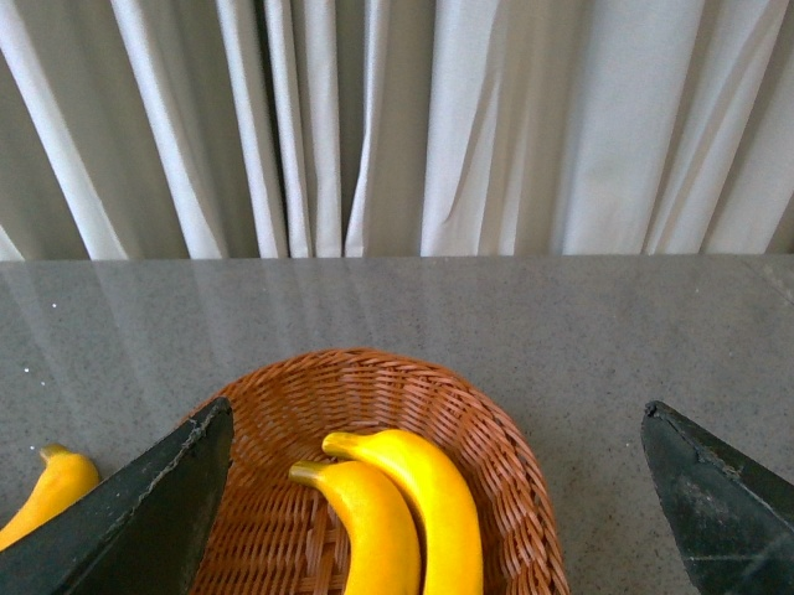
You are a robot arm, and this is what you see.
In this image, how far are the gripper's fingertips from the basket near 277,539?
0.267 meters
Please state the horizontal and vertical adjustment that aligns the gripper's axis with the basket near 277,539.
0.086 meters left; 0.222 meters down
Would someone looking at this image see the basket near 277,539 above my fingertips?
no
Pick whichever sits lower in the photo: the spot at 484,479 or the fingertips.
the spot at 484,479
